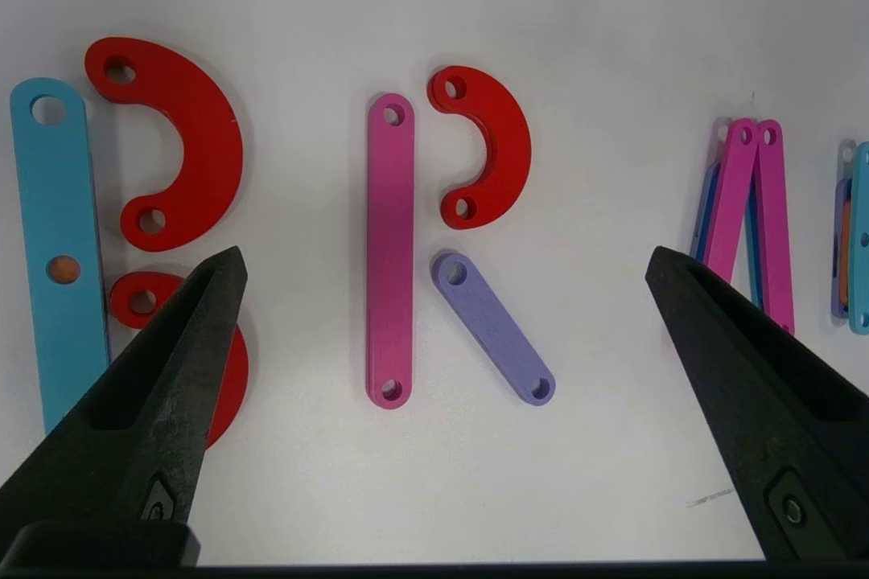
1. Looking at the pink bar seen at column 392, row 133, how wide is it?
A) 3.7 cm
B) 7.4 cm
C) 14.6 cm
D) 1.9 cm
D) 1.9 cm
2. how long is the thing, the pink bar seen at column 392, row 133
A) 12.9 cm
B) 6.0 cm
A) 12.9 cm
